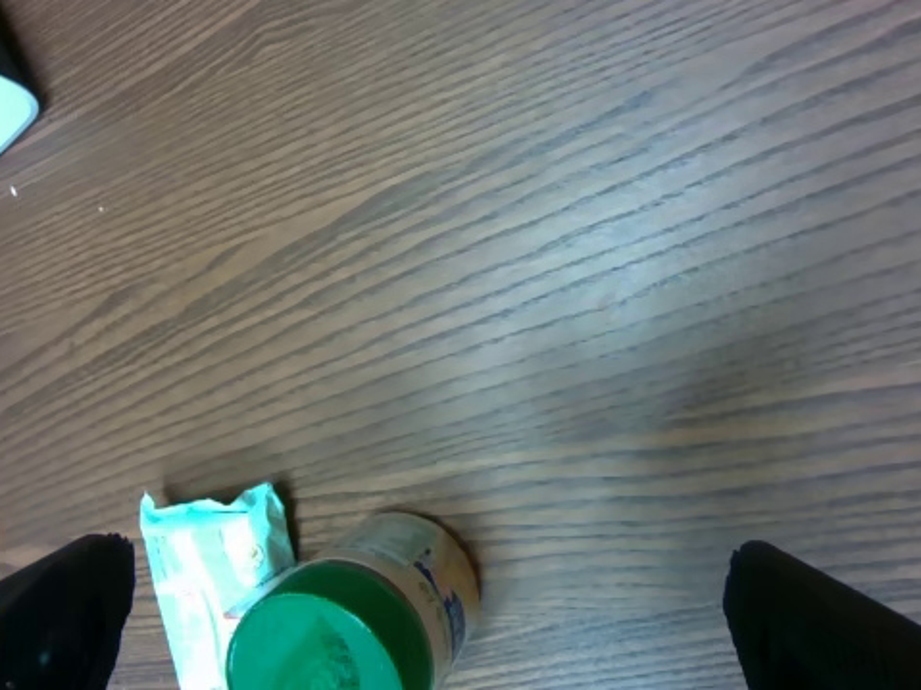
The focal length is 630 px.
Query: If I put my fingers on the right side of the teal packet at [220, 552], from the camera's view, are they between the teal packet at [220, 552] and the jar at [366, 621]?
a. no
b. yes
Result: b.
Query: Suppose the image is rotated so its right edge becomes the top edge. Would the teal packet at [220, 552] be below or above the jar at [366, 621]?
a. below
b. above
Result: a.
